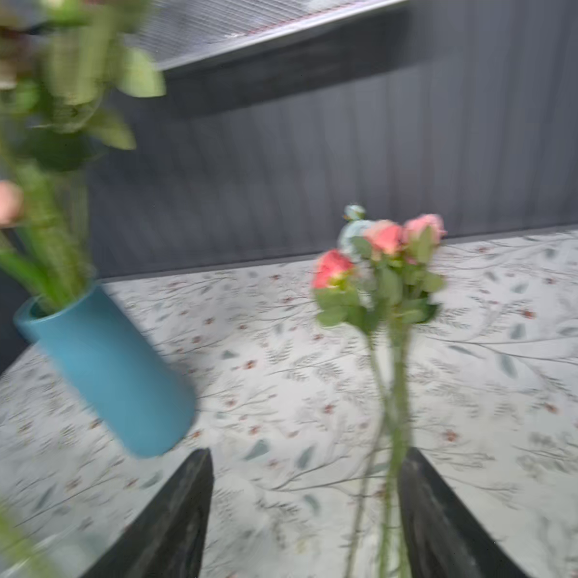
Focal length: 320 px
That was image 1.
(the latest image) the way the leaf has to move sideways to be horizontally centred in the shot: right.
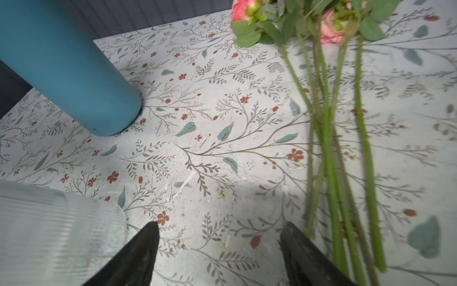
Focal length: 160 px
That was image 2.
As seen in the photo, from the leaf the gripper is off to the right.
